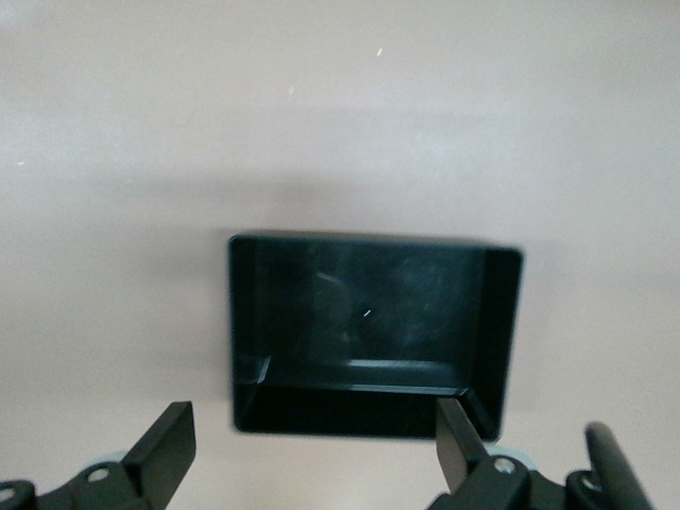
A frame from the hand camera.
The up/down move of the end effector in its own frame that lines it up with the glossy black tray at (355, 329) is 8.1 centimetres down.
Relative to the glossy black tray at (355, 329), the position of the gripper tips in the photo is lower.
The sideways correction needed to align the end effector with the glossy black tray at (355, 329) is 3.1 centimetres right.
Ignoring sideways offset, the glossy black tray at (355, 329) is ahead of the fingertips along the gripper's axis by 37.4 centimetres.
